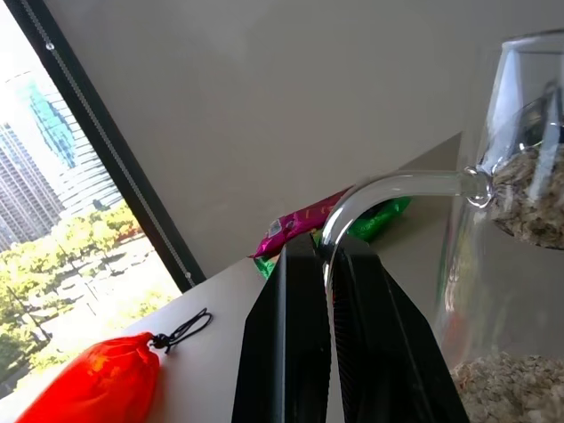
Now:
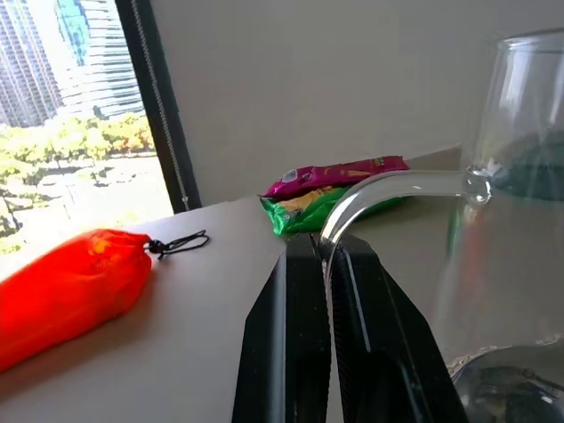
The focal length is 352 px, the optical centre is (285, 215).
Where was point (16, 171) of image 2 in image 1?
[35, 284]
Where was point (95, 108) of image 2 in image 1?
[95, 201]
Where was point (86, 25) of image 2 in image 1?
[69, 130]
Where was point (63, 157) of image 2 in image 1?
[76, 257]
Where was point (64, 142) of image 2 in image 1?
[73, 243]
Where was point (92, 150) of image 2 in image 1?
[100, 242]
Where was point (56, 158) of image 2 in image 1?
[69, 261]
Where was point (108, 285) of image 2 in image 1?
[112, 402]
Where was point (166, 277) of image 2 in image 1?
[176, 371]
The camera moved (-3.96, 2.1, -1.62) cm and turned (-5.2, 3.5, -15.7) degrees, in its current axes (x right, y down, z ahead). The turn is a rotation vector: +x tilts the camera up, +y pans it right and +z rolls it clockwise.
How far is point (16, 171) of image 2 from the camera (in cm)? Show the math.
Match in image 1: (35, 284)
Lens distortion: too large to triangulate
Depth ≈ 100.1 cm
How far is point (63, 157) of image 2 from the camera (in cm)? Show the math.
Match in image 1: (76, 257)
Lens distortion: small
Without the rotation = (76, 257) rotated by (5.2, -3.5, 15.7) degrees = (46, 163)
Disparity in x = 46 - 63 = -17 px
Pixels from centre = 46 - 285 = -239 px
Depth = (focal length * move right - pixels from centre * move ahead) / disparity = (352 * (-3.96) - (-239) * (-1.62)) / (-17) = (-1393.92 - 387.18) / (-17) = -1781.1 / (-17) = 104.8 cm
